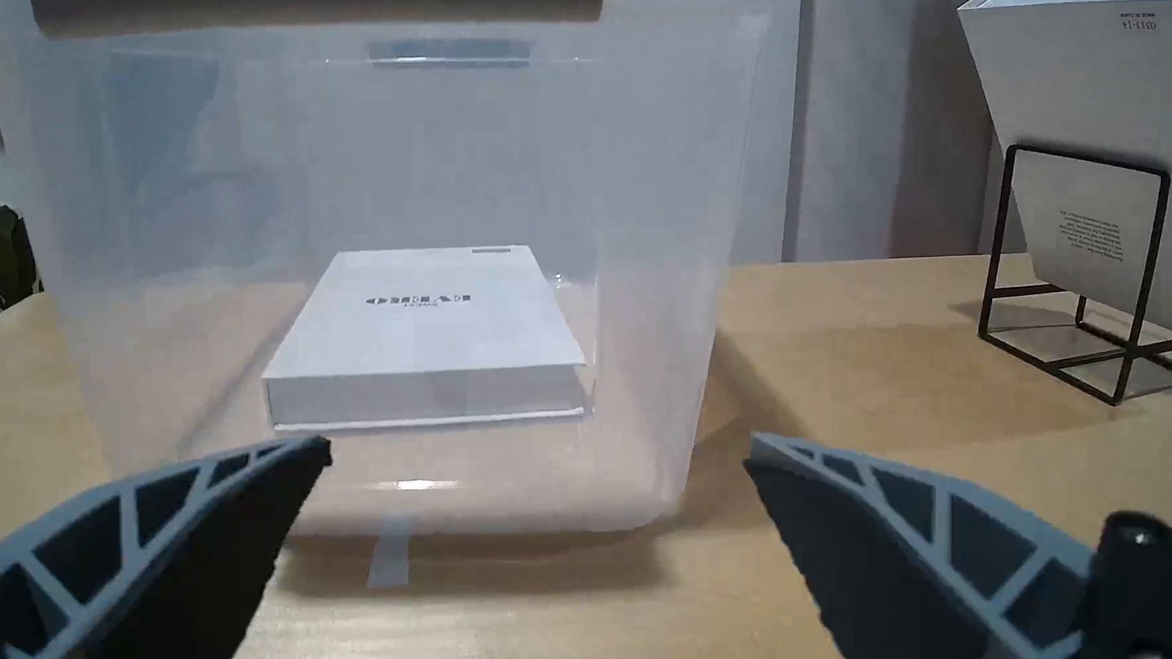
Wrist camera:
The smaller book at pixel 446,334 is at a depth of 0.22 m.
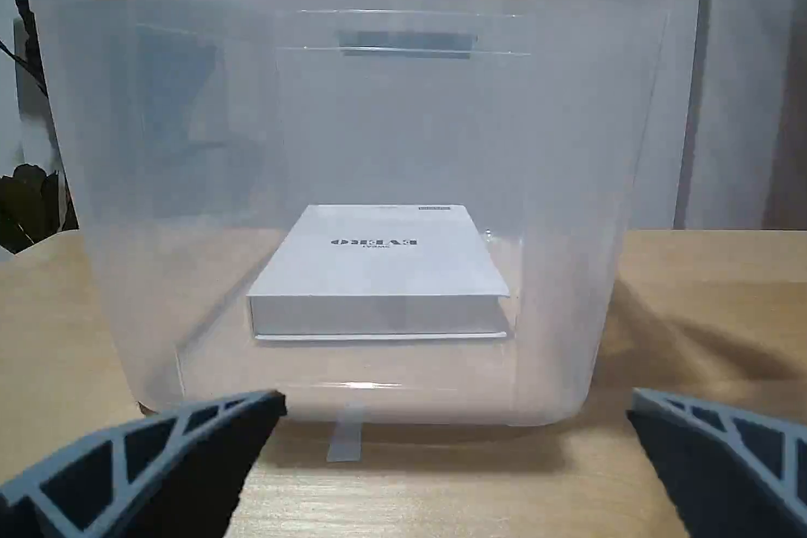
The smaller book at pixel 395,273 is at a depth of 0.22 m.
